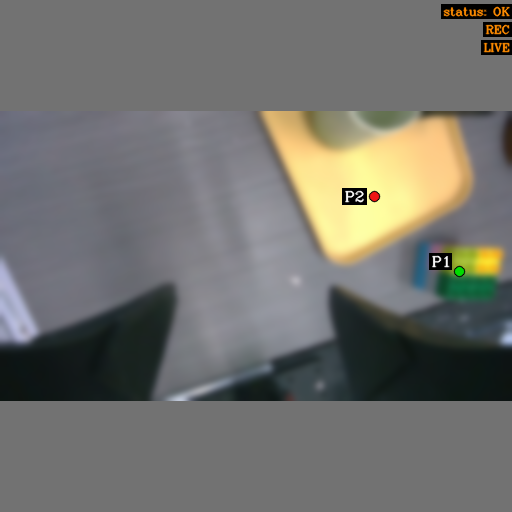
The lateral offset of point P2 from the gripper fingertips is 6.2in to the right.
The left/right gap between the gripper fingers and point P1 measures 9.6in to the right.
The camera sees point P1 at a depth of 12.0in.
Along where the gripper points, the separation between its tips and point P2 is 7.7in.
